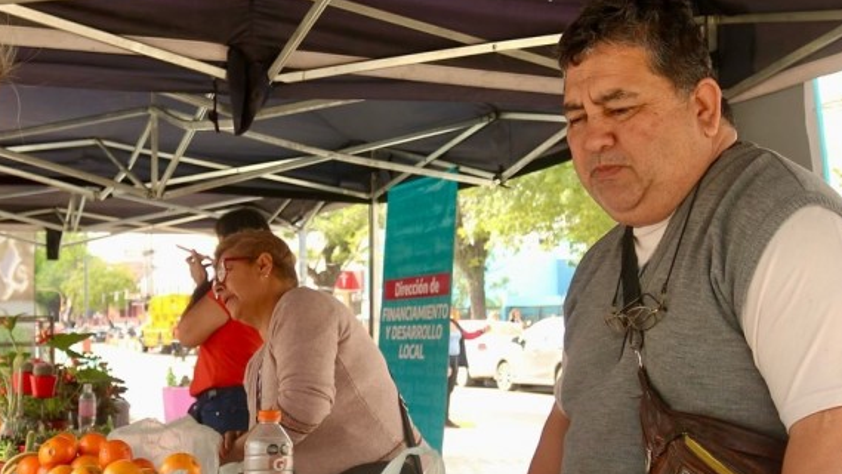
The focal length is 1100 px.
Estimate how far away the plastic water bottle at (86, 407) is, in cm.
530.1
